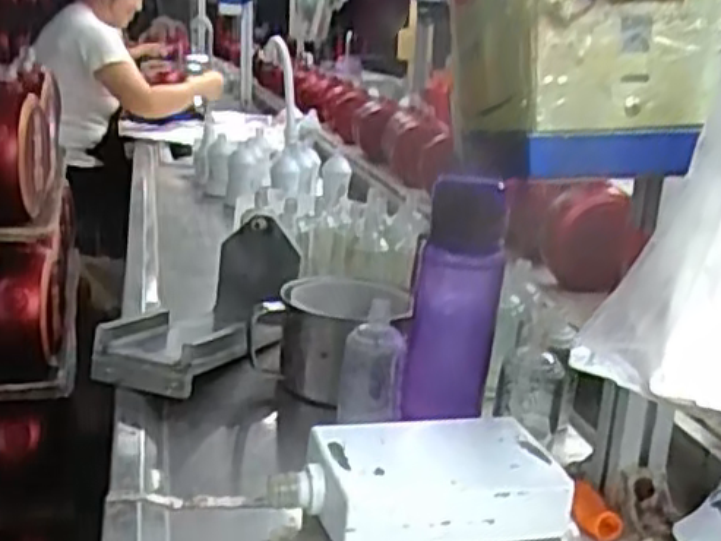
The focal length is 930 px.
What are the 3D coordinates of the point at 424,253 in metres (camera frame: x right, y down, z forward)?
(0.055, -0.014, 0.790)

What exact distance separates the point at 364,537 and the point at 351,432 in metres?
0.104

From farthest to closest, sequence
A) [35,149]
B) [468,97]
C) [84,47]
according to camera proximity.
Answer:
[84,47] → [35,149] → [468,97]

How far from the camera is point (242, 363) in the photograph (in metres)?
0.905

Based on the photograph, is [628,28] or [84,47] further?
[84,47]

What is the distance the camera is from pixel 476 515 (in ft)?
2.092

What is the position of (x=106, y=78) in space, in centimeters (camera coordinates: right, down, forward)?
(-66.2, -50.0, 241.4)

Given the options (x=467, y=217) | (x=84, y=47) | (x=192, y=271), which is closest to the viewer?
(x=467, y=217)

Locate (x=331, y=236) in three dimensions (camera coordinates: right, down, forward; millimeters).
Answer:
(-38, -44, 1206)

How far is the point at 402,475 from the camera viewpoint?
64.7 cm

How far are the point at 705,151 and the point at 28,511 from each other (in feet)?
2.872

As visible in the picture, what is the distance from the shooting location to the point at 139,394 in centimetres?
82.1

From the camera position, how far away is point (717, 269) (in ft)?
1.691

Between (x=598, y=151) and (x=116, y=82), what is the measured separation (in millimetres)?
2061

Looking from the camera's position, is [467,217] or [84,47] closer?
[467,217]

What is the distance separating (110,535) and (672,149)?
446mm

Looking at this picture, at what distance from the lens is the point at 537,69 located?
57.7 cm

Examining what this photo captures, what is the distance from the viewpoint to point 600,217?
4.069 feet

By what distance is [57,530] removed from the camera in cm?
108.6

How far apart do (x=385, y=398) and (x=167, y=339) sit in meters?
0.245

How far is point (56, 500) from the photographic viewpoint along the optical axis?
3.543 ft

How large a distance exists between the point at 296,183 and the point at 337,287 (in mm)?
683

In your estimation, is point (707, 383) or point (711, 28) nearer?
point (707, 383)
